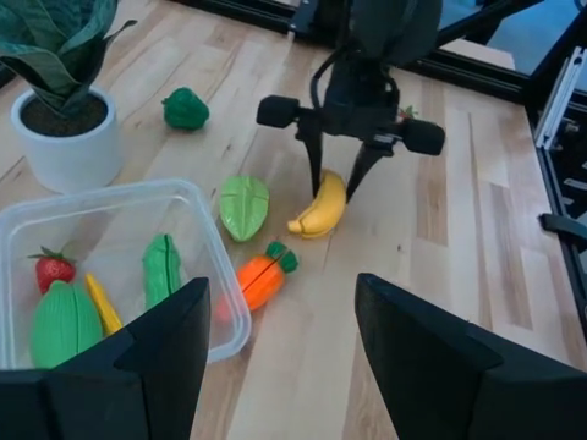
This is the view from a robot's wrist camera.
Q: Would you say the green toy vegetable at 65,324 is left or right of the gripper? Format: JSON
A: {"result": "left"}
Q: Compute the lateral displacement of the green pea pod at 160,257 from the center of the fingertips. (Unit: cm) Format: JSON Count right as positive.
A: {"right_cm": -8.5}
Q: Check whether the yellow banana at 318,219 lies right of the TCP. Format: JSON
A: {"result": true}
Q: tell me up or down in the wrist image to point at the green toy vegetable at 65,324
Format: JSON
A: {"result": "down"}
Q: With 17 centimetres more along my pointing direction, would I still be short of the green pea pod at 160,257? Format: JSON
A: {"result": true}
